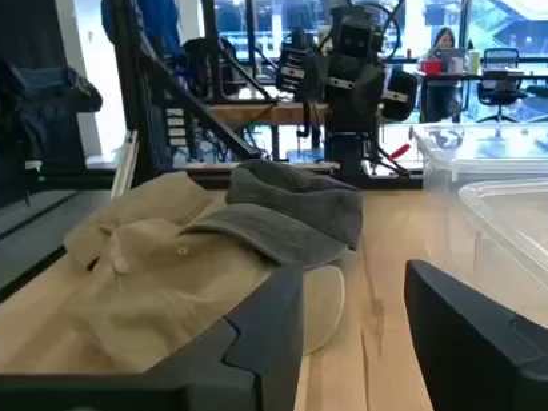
For this image, determine the depth of the surface at column 202, row 268. No need to be exact.
Seen from the camera, the surface at column 202, row 268 lies at a depth of 390 mm.
What is the depth value of the surface at column 446, row 406? No need to be exact.
Seen from the camera, the surface at column 446, row 406 lies at a depth of 79 mm.
Out of the surface at column 260, row 294 and the surface at column 122, row 308, which one is the farther away?
Given the surface at column 260, row 294 and the surface at column 122, row 308, the farther one from the lens is the surface at column 122, row 308.
What is the distance between the camera and the surface at column 210, row 168? No need to be exact.
From the viewpoint of this photo, the surface at column 210, row 168 is 833 mm away.
